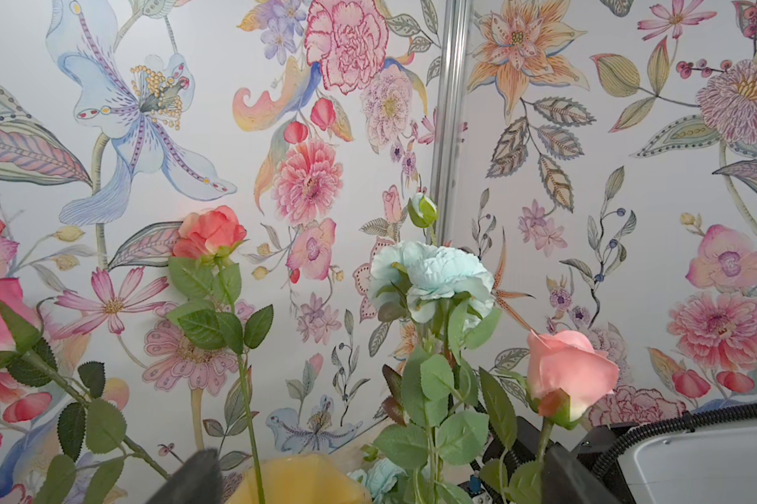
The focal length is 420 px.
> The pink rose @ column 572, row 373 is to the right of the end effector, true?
yes
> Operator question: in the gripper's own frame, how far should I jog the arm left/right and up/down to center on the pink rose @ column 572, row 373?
right: 12.3 centimeters and down: 10.7 centimeters
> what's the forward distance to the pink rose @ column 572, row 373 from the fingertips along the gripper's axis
14.2 centimeters
